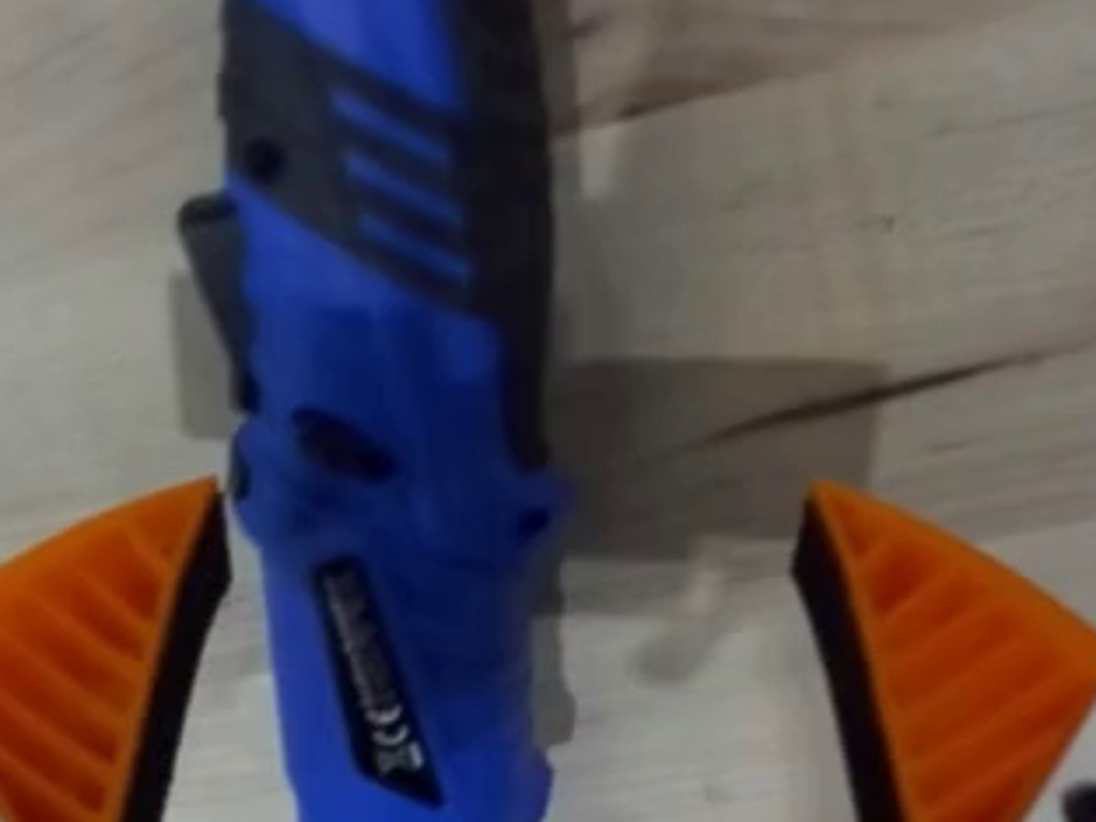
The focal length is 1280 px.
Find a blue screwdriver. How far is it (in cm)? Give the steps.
Pixel: (379, 477)
Opposite edges: (240, 422), (544, 416)
Size in the image = sqrt((544 - 240)^2 + (422 - 416)^2) = 304 px
Actual size ≈ 5.0 cm
Depth = focal length * actual size / size in the image = 1280 * 5.0 / 304 = 21.1 cm
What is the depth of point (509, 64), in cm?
18.2
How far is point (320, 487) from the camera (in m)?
0.206
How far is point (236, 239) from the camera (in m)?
0.193
